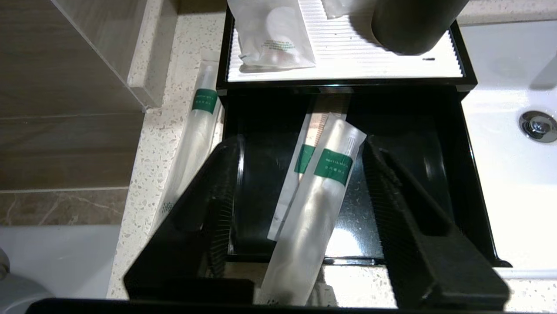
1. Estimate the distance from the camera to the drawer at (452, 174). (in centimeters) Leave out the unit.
24.3
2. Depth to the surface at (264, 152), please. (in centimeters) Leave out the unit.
27.3
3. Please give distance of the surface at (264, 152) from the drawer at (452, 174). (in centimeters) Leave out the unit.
16.9
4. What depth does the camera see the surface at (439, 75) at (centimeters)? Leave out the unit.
23.6
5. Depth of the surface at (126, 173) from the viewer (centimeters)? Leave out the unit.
50.1
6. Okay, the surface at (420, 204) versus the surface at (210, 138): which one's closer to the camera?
surface at (420, 204)
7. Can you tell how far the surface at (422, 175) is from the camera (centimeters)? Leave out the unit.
25.3
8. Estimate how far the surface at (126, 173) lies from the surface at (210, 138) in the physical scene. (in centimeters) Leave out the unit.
29.4
